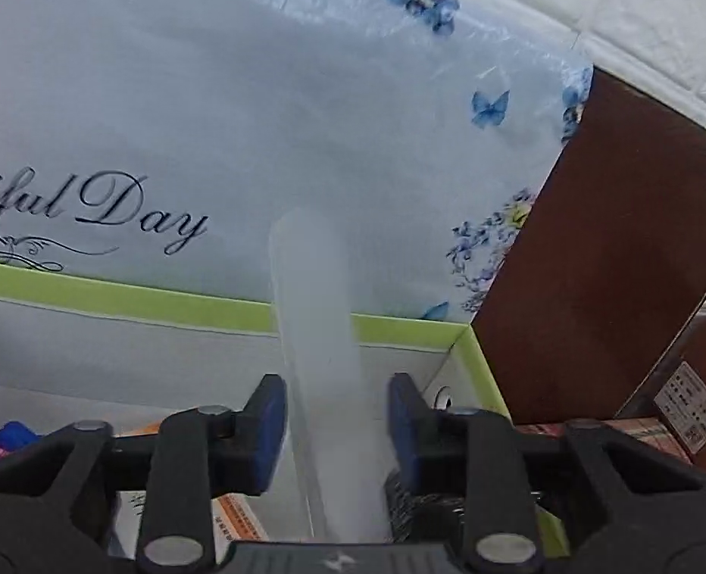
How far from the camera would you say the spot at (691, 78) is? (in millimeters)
269
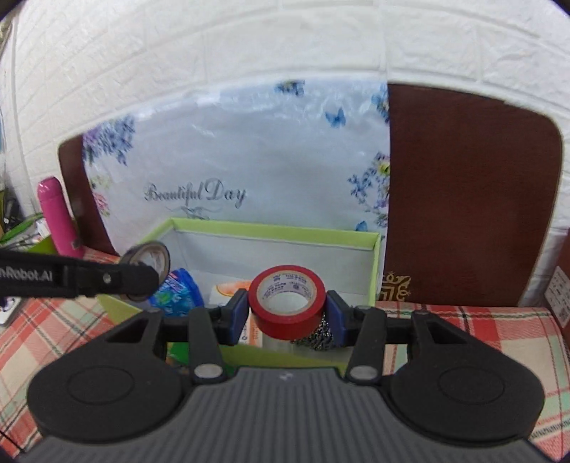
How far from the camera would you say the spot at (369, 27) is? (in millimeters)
190
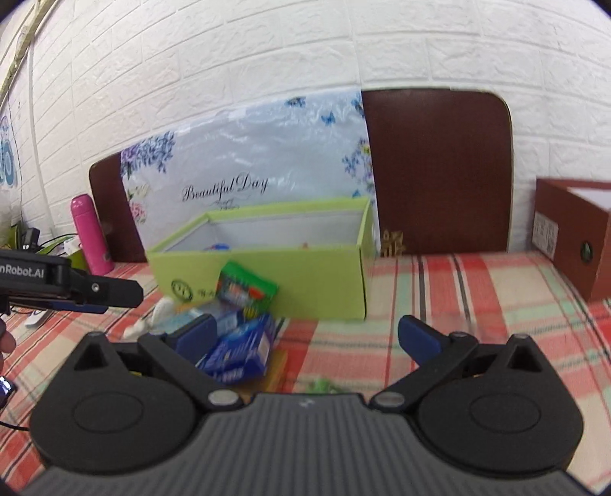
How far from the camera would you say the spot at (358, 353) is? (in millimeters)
251
